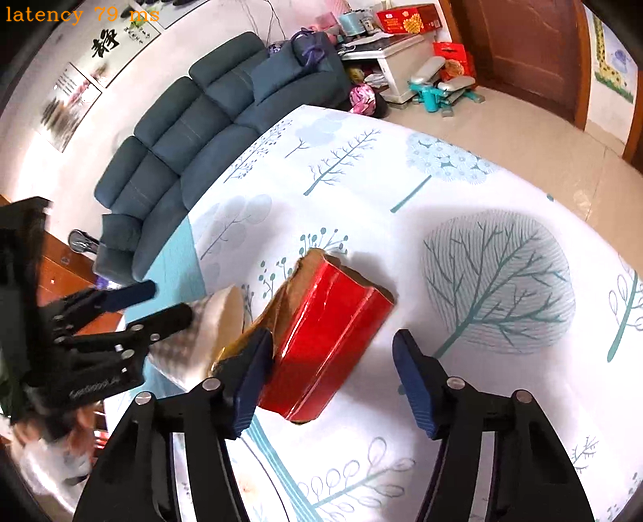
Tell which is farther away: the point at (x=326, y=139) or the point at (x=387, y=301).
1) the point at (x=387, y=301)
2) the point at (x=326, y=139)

2

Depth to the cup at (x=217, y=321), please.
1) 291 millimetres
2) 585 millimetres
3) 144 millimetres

3

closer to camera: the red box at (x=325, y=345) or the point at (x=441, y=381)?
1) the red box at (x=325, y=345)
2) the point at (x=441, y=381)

2

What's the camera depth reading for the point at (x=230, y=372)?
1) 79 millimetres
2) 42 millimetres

1

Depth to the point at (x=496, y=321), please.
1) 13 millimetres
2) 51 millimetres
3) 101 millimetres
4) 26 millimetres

3

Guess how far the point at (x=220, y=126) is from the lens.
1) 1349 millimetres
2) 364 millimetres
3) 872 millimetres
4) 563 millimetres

1

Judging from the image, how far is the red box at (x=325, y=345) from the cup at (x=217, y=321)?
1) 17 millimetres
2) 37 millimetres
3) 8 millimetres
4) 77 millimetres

4

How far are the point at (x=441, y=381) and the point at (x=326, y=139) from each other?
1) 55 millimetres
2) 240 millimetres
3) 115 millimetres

2

